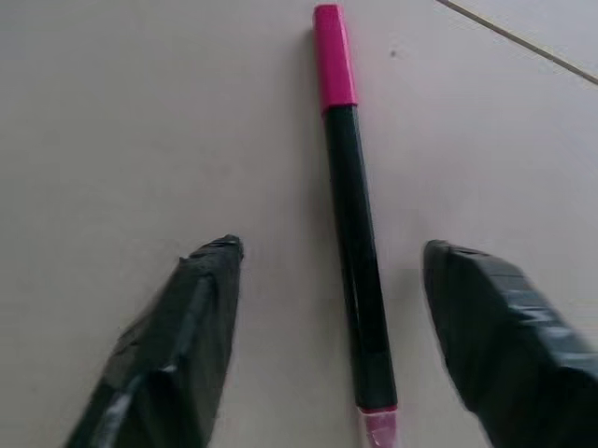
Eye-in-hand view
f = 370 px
3D distance between the pink pen @ [350, 233] and the surface at [314, 323]: 2.7 cm
the surface at [360, 68] distance from viewpoint: 11.4 cm
depth reading for the pink pen @ [350, 233]: 10.3 cm
the surface at [338, 336] camera range: 10.2 cm
the surface at [314, 323] camera range: 10.1 cm
the surface at [400, 255] distance from lens: 10.5 cm
